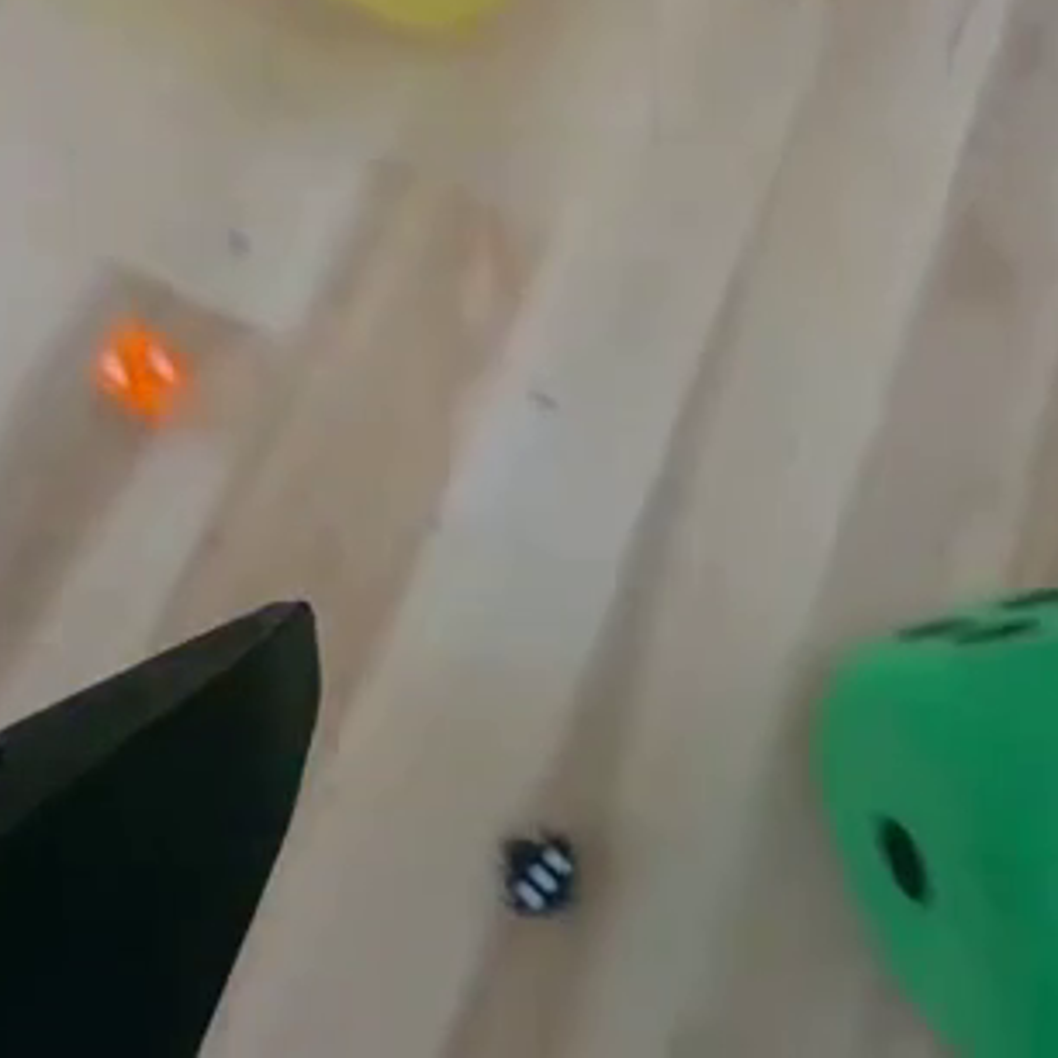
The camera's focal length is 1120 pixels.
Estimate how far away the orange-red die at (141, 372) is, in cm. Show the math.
Real size: about 2.0 cm
Edges: (102, 342), (179, 400)
Size in the image = sqrt((179 - 102)^2 + (400 - 342)^2) = 96 px
Distance = focal length * real size / size in the image = 1120 * 2.0 / 96 = 23.3 cm
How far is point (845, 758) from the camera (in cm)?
23.8
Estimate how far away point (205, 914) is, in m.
0.08
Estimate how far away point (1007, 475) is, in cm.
28.5
